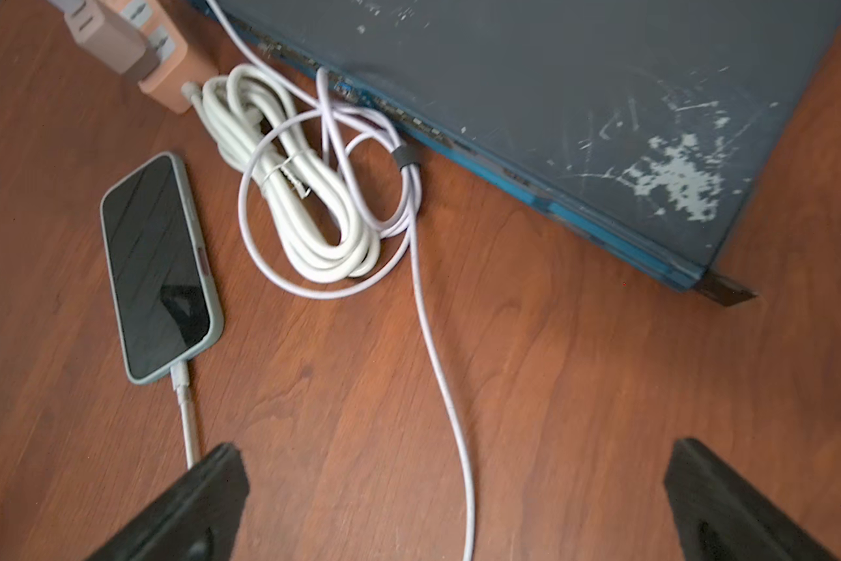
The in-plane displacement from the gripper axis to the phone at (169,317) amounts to 8.0 in to the left and 3.9 in down.
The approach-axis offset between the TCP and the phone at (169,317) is 6.9 in.
